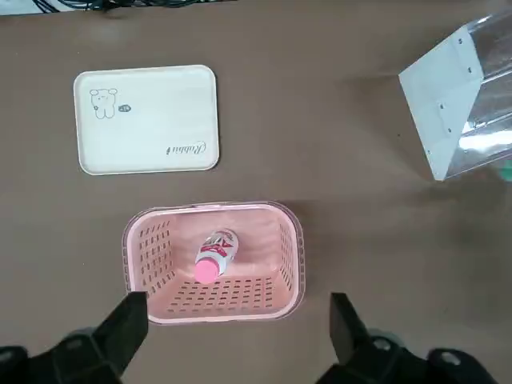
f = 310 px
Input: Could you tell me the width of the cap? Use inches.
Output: That'd be about 1.4 inches.
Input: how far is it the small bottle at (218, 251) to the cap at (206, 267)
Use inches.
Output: I get 1.8 inches.
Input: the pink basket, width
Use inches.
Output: Maybe 7.8 inches.
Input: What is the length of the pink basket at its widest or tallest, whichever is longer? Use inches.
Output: around 11.7 inches
